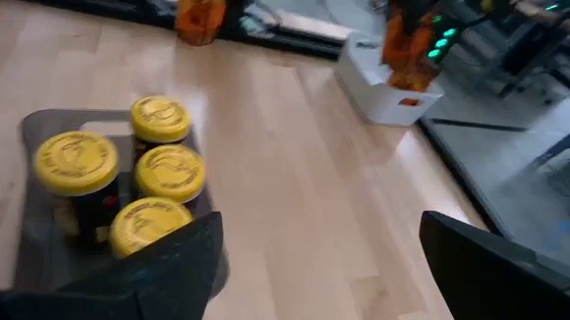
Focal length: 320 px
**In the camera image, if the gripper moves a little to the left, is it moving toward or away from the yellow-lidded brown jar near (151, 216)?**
Toward.

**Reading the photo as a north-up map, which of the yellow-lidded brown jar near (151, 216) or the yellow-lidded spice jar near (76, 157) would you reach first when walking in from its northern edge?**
The yellow-lidded spice jar.

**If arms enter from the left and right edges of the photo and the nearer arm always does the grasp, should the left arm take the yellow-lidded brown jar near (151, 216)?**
Yes.

